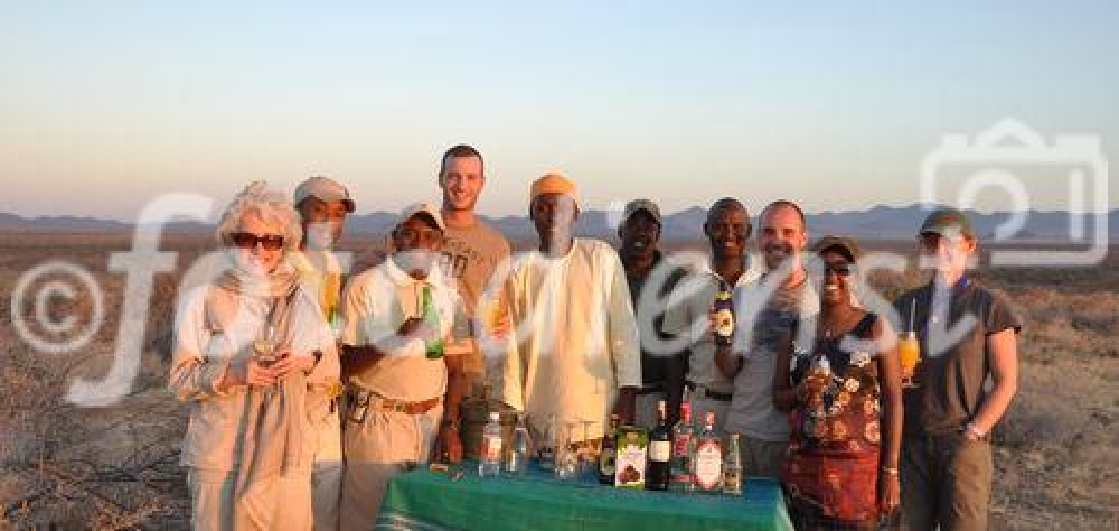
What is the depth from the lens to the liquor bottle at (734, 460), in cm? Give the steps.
Edge pixels: (734, 433), (732, 495)
True size across the view ~ 24.9 cm
Apparent size = sqrt((734 - 732)**2 + (495 - 433)**2) = 62 px
Focal length ~ 1130 px
Depth = focal length * true size / apparent size = 1130 * 24.9 / 62 = 453.8 cm
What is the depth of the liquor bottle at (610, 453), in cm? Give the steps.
Edge pixels: (612, 414), (604, 484)
True size across the view ~ 28.8 cm
Apparent size = sqrt((612 - 604)**2 + (484 - 414)**2) = 70 px
Depth = focal length * true size / apparent size = 1130 * 28.8 / 70 = 464.9 cm
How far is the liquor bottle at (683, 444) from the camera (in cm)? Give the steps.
Edge pixels: (684, 397), (684, 492)
True size across the view ~ 38.3 cm
Apparent size = 492 - 397 = 95 px
Depth = focal length * true size / apparent size = 1130 * 38.3 / 95 = 455.6 cm
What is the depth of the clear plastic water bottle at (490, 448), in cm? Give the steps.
Edge pixels: (494, 412), (488, 475)
True size across the view ~ 26.9 cm
Apparent size = sqrt((494 - 488)**2 + (475 - 412)**2) = 63 px
Depth = focal length * true size / apparent size = 1130 * 26.9 / 63 = 482.5 cm
